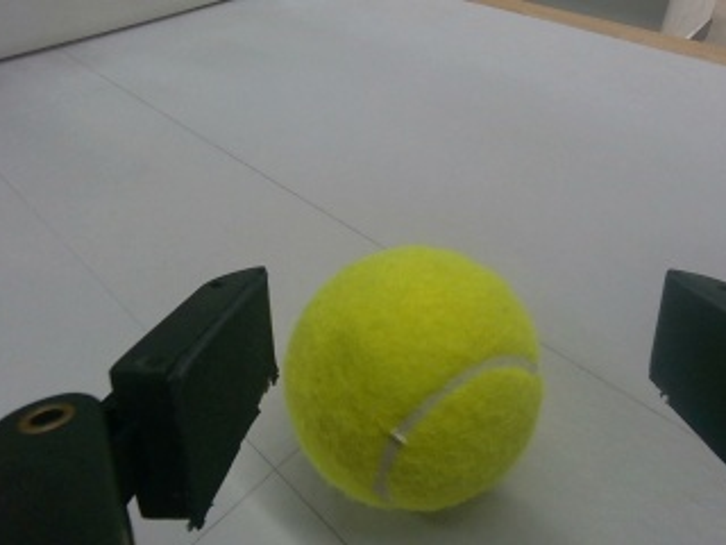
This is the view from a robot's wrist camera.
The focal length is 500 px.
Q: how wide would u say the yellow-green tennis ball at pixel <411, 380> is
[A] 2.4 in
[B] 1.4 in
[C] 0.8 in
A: [A] 2.4 in
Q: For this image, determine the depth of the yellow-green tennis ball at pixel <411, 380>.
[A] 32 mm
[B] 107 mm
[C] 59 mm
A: [B] 107 mm
